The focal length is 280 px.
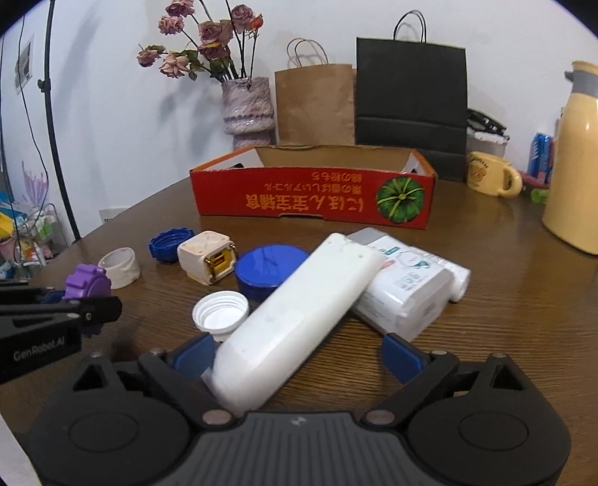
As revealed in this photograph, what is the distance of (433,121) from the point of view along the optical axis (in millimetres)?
501

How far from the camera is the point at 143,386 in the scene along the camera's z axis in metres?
0.076

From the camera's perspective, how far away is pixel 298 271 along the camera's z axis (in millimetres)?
180

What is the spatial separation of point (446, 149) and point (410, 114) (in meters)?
0.112

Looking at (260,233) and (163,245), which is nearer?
(163,245)

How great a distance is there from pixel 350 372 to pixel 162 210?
435 millimetres

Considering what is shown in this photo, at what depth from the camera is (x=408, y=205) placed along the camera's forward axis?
12.24 inches

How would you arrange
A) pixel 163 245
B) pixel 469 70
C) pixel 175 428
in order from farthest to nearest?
pixel 469 70 → pixel 163 245 → pixel 175 428

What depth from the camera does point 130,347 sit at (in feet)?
0.595

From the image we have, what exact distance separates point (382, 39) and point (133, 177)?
3.319 ft

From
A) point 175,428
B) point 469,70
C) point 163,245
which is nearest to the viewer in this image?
point 175,428

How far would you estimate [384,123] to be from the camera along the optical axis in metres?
0.540

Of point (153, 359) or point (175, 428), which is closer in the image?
point (175, 428)

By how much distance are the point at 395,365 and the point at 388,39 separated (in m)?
0.658

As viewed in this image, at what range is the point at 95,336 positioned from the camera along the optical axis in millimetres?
189

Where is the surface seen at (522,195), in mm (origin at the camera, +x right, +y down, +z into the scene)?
(530, -177, 488)

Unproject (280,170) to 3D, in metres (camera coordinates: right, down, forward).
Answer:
(-0.025, -0.123, 0.328)

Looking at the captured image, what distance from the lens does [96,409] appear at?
0.047m

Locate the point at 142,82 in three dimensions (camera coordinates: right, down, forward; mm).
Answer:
(-568, -678, 708)

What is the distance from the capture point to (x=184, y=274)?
0.870 ft

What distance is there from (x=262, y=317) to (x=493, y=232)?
0.344 metres

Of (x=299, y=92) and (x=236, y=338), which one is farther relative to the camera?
(x=299, y=92)

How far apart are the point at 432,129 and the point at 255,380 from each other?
615mm
